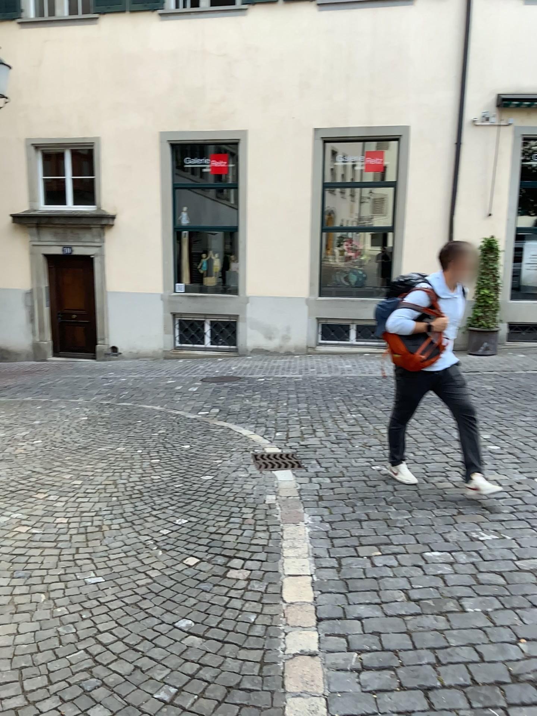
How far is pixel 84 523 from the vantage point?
359 centimetres

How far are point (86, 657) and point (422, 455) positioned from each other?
3203 millimetres

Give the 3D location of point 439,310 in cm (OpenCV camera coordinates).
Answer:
(113, -30, 396)

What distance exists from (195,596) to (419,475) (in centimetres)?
218

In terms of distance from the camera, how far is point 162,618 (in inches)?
101

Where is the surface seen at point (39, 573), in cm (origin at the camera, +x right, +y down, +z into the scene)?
(-114, 108, 295)

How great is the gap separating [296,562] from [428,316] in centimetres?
181

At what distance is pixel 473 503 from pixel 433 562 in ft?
3.02

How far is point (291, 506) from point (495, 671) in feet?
6.19

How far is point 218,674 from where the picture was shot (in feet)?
7.27

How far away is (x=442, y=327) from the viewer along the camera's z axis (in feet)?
13.2

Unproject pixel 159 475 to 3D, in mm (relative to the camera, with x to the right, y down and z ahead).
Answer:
(-838, 909, 4520)

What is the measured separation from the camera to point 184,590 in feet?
9.22

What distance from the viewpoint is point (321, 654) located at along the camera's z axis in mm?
2312

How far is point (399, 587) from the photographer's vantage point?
2.81 metres

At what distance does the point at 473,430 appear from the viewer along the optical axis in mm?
4059

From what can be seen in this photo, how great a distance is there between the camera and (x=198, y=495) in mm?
4121

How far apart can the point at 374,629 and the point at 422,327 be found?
205 cm
